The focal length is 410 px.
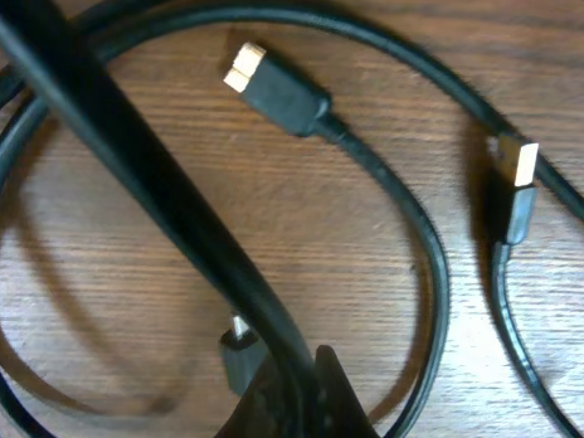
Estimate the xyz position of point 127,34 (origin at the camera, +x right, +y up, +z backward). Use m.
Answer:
(-0.043, 0.048, -0.108)

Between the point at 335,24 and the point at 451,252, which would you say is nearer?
the point at 335,24

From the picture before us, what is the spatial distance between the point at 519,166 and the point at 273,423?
0.315 feet

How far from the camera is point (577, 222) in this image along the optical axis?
0.13 metres

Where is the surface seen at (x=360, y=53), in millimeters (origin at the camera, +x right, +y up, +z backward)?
(19, 46, -114)

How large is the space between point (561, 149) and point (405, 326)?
0.250 ft

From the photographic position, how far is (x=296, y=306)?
0.454 feet

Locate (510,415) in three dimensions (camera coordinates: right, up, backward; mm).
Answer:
(86, -77, -155)

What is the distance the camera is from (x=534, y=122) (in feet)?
0.39

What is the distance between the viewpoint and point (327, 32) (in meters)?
0.11

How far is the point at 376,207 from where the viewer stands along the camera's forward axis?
12.8 cm

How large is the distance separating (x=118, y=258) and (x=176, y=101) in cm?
5.3

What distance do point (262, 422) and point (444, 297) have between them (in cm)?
9.3

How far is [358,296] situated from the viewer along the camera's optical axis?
0.14 meters

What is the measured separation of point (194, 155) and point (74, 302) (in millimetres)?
65

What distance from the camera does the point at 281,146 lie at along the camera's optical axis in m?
0.12

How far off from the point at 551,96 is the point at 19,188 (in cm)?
16.1

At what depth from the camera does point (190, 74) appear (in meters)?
0.12

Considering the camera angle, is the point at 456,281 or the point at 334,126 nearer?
the point at 334,126

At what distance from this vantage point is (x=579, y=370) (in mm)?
149
